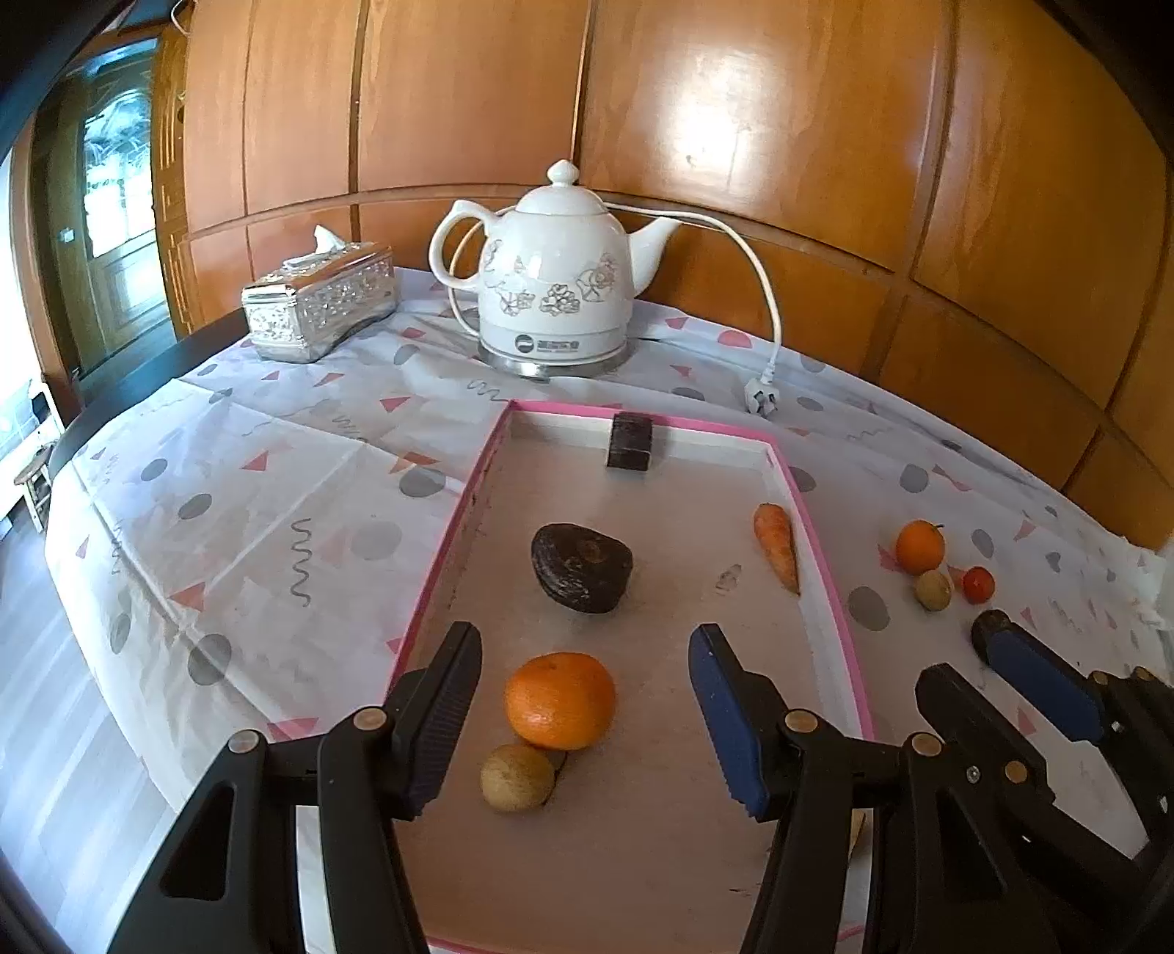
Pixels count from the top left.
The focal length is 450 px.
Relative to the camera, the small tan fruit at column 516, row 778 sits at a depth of 0.128 meters.
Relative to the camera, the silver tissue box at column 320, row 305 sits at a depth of 0.378 meters.
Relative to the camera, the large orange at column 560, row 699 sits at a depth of 0.140 meters.
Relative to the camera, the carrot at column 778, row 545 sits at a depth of 0.232 meters.
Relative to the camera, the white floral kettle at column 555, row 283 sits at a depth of 0.328 meters.
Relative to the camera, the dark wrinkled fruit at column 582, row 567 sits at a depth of 0.193 meters.
